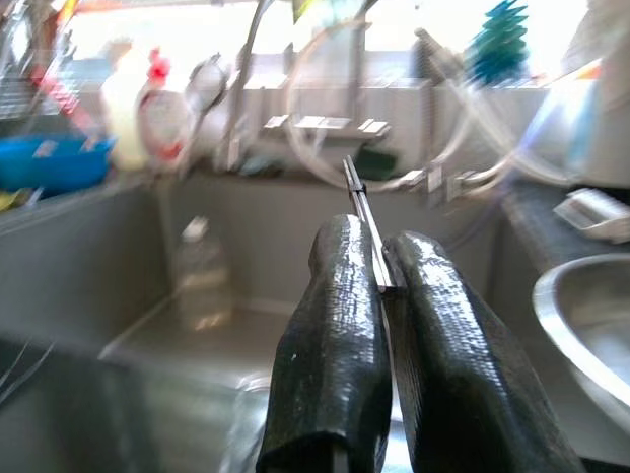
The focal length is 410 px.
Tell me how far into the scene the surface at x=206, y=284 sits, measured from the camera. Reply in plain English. The estimated depth of the surface at x=206, y=284 from the camera is 24.2 inches.
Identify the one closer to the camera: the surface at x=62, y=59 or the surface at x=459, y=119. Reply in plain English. Comparing how far the surface at x=62, y=59 and the surface at x=459, y=119 are from the camera, the nearer is the surface at x=459, y=119.
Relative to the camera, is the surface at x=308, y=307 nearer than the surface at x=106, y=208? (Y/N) Y
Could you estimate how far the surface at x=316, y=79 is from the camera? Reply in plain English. The surface at x=316, y=79 has a depth from the camera of 23.7 inches.
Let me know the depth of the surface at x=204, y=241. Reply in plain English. Relative to the camera, the surface at x=204, y=241 sits at a depth of 23.4 inches.
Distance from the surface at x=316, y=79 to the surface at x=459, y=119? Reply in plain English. Straight-line distance, the surface at x=459, y=119 to the surface at x=316, y=79: 8.5 inches.
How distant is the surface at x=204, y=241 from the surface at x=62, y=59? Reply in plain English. A string stretched from the surface at x=62, y=59 to the surface at x=204, y=241 would measure 16.5 inches.
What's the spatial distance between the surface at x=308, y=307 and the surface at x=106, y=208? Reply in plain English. The vector from the surface at x=308, y=307 to the surface at x=106, y=208 has a length of 22.4 inches.
